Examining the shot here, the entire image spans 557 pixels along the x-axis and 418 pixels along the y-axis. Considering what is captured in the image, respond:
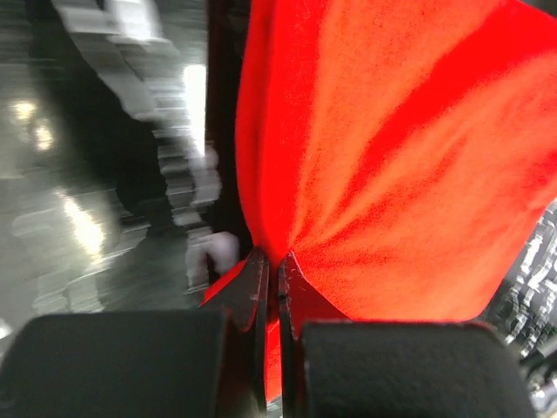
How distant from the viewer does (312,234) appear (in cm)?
16.6

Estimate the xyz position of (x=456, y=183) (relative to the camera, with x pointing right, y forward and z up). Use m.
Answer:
(0.111, 0.213, 0.018)

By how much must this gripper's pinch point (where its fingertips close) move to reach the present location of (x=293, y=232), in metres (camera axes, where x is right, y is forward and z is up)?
(0.008, 0.005, 0.010)

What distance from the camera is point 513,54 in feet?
0.599

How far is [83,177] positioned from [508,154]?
0.825 ft

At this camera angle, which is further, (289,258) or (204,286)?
(204,286)

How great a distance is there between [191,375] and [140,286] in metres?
0.128

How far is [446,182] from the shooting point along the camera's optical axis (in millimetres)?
206

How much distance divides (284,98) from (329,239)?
7.5 cm

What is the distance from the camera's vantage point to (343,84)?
144 mm

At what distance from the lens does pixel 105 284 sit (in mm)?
144

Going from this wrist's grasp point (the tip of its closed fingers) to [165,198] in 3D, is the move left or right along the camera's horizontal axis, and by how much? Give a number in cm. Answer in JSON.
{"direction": "left", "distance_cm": 4.4}

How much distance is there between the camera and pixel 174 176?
0.135 m

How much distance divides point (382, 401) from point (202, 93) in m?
0.117

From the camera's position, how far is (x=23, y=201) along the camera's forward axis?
11.6 cm

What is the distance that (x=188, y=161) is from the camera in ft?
0.442

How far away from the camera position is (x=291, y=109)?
0.136 m

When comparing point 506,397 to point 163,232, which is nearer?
point 506,397

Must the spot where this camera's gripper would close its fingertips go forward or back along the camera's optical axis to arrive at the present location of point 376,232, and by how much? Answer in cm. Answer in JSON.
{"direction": "forward", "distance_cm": 3.9}

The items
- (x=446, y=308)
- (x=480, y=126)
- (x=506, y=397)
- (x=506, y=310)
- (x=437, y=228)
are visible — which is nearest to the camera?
(x=506, y=397)

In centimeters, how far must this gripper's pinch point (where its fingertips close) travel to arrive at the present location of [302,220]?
2.1

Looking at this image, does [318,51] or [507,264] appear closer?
[318,51]

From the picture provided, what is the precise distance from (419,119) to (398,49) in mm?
38

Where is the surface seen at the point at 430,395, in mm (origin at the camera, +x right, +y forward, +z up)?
(13, 29, -16)

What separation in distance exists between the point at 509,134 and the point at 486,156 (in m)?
0.022

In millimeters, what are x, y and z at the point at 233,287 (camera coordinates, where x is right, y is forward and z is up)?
(-13, 96, -21)

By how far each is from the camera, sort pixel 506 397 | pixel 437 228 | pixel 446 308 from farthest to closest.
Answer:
pixel 446 308
pixel 437 228
pixel 506 397
